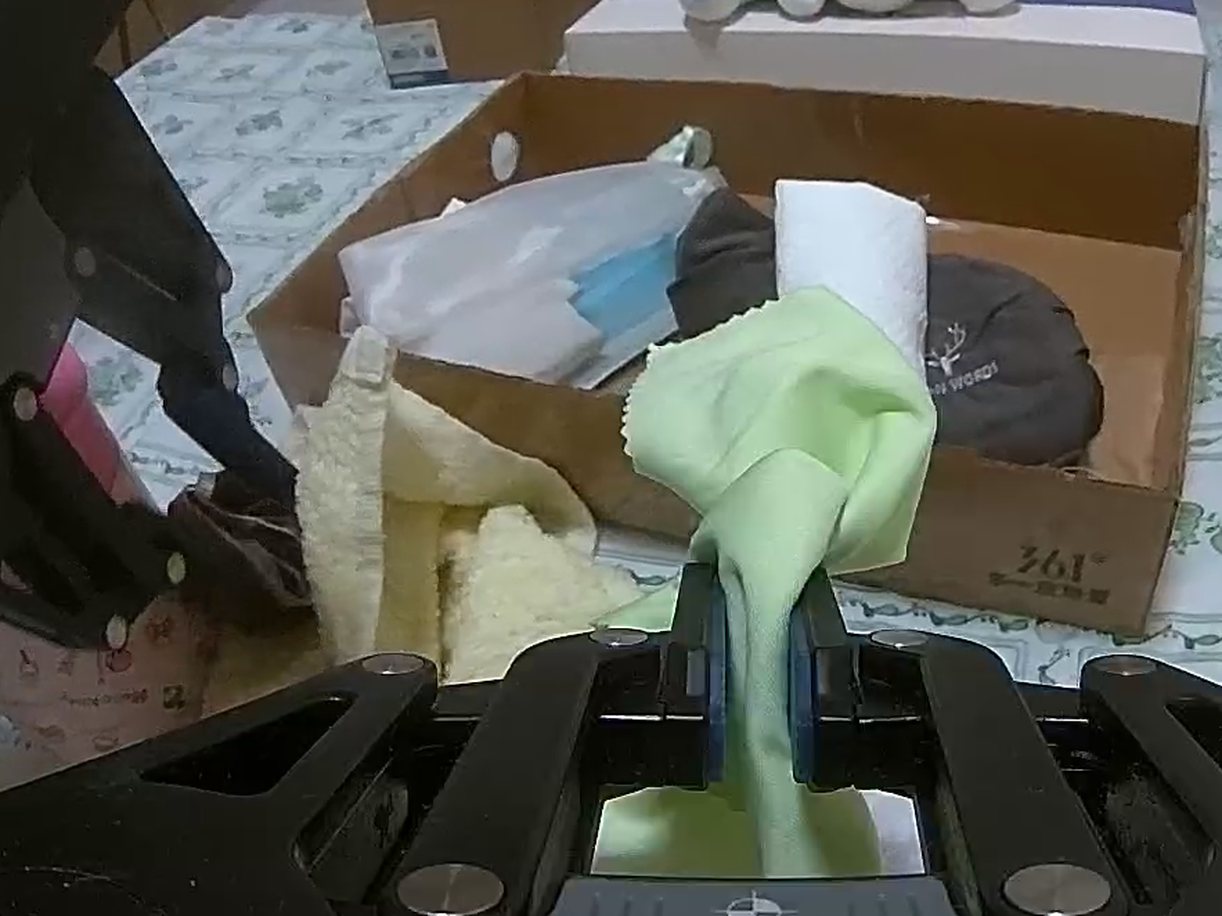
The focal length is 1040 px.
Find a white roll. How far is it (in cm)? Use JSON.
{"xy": [846, 255], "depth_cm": 35.4}
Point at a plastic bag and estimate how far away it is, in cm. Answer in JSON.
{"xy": [505, 271], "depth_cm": 37.2}
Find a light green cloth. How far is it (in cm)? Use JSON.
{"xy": [801, 422], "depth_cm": 14.7}
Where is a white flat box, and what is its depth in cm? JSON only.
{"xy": [890, 36], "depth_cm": 52.0}
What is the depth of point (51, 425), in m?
0.186
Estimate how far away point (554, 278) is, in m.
0.377
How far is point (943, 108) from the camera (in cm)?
44.0
